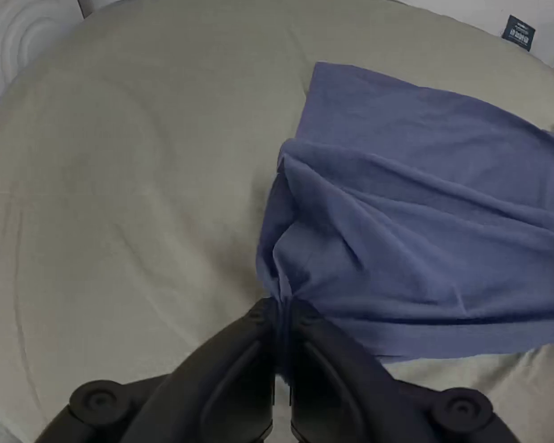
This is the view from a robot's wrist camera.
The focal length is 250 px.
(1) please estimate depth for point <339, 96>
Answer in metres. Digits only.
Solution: 0.253
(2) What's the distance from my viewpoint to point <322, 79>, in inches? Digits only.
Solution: 10.5
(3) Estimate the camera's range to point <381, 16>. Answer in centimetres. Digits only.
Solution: 44.9
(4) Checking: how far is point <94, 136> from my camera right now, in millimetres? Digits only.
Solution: 241
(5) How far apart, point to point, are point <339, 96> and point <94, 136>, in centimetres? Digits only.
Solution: 29.2
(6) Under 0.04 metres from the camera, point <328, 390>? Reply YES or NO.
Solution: NO
